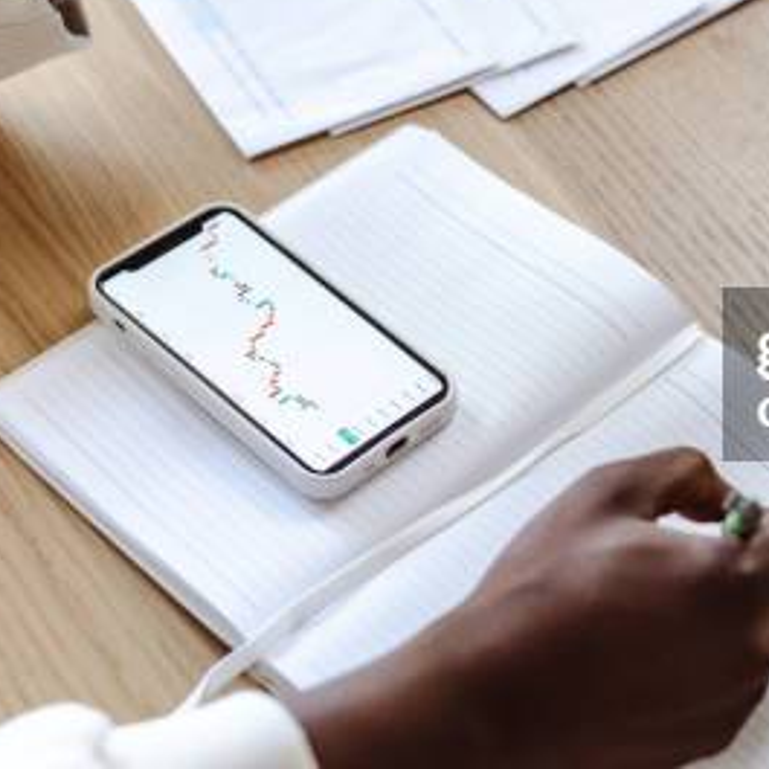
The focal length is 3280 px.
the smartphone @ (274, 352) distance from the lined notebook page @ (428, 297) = 6.3 centimetres
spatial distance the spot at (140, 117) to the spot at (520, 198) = 14.6 centimetres
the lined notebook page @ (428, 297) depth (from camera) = 111.3 centimetres
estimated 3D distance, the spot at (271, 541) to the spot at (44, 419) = 9.2 centimetres
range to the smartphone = 107.7 centimetres
